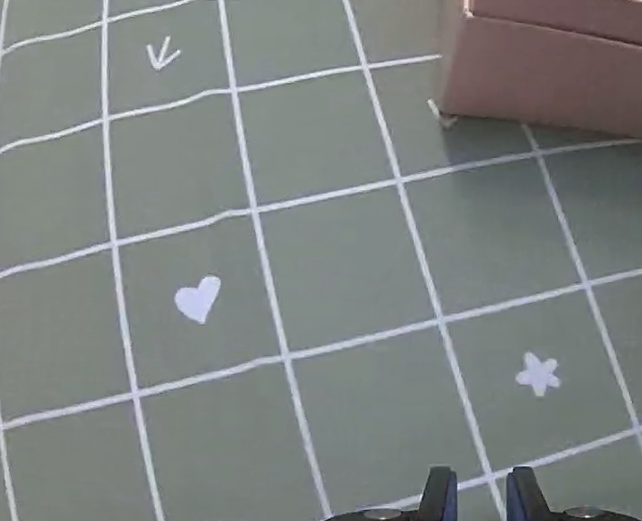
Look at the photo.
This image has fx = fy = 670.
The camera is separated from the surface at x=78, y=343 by 7.7 inches.
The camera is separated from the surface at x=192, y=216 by 8.3 inches.
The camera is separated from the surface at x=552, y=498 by 6.8 inches.
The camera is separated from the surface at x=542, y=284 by 7.8 inches.
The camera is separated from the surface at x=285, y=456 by 7.1 inches.
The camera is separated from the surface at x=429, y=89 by 9.0 inches.
